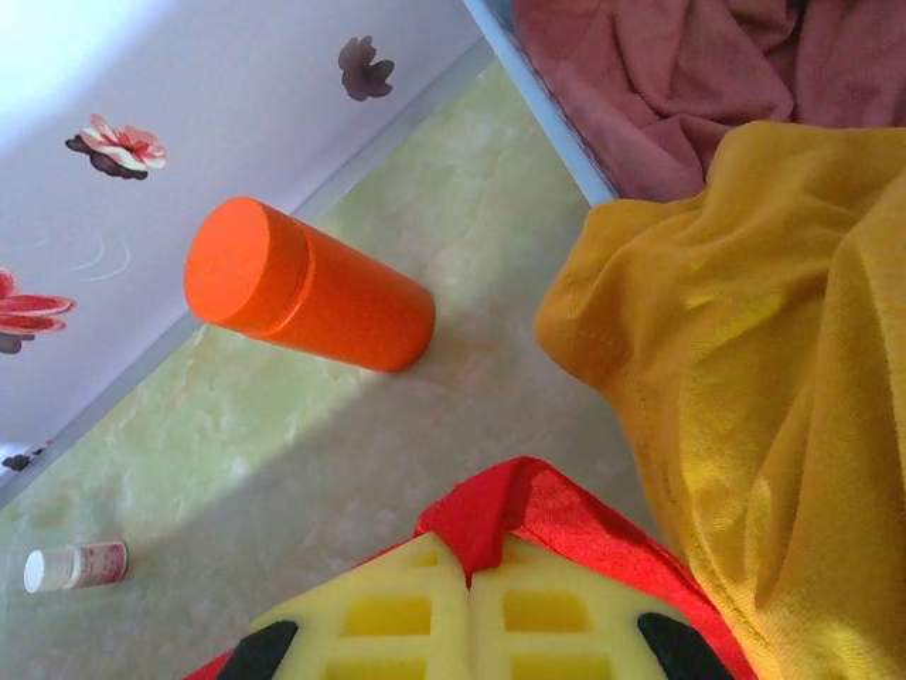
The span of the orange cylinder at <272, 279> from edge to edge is 4.7 cm.
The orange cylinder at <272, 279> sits 19.9 cm from the camera.
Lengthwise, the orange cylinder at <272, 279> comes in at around 11.6 cm.
